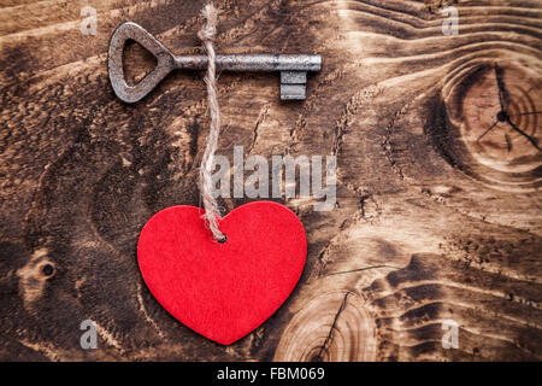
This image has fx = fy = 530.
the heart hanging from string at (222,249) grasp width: 59 mm.
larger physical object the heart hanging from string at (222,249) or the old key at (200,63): The heart hanging from string.
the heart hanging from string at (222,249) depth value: 184 mm.
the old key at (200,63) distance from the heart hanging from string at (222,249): 64 mm.
